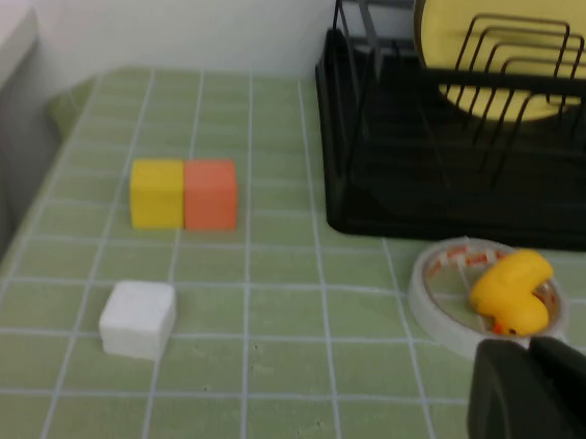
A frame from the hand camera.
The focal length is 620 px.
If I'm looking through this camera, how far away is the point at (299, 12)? ~647 millimetres
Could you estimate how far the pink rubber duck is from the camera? Not found
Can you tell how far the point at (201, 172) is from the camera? ~443 millimetres
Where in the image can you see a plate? (514, 31)
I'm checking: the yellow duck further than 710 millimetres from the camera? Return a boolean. False
